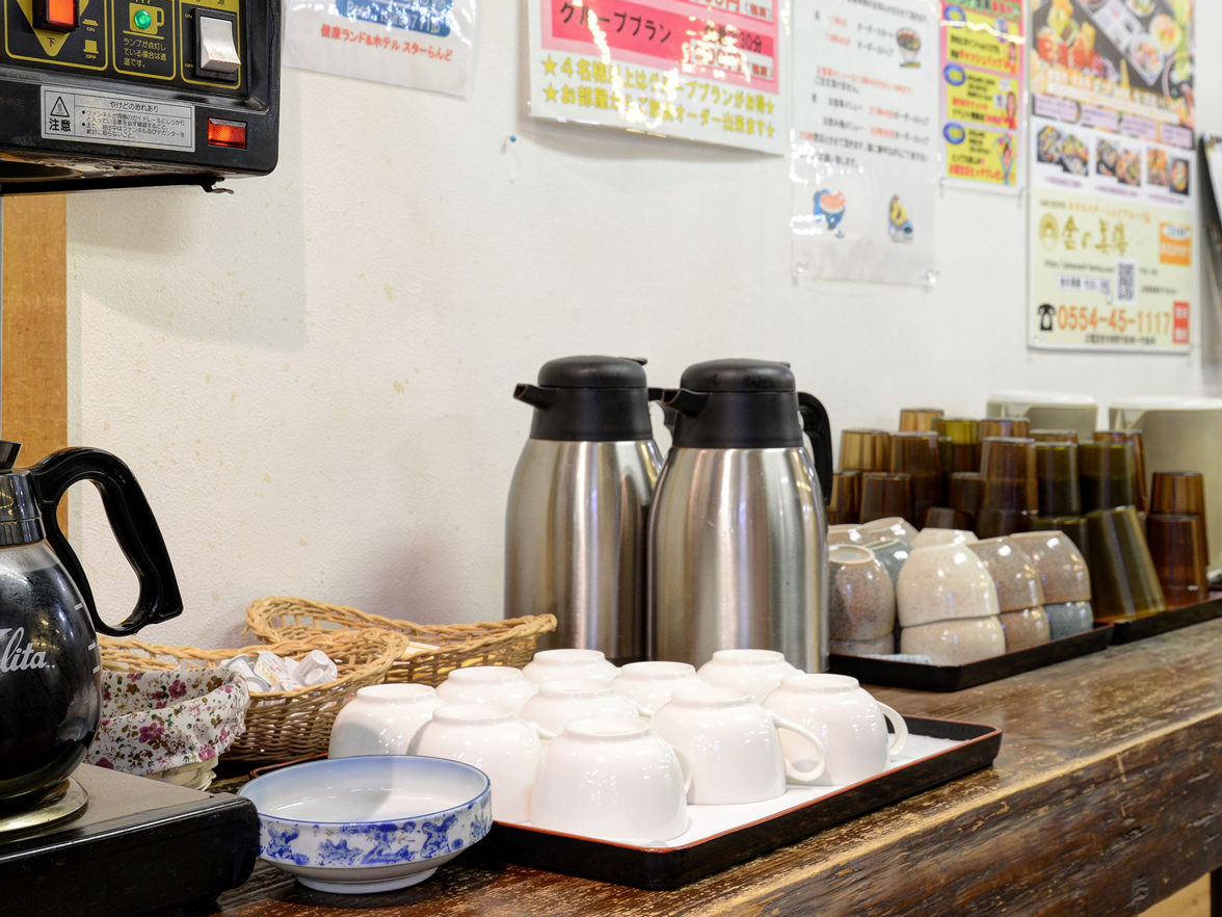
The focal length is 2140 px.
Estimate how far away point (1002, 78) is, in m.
2.34
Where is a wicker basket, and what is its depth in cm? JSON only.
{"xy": [430, 636], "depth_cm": 153.9}
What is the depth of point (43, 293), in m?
1.42
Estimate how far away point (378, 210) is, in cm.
166.0
